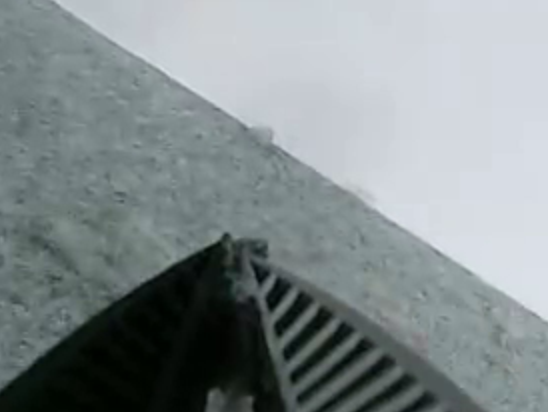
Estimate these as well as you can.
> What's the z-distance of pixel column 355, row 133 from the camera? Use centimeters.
approximately 48.0 centimeters
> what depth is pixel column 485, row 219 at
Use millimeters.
approximately 489 millimeters
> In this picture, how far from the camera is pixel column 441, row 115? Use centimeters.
approximately 46.8 centimeters
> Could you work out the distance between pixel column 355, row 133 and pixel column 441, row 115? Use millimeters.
approximately 46 millimeters
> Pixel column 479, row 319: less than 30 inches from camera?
yes
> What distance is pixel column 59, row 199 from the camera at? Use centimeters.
approximately 35.2 centimeters
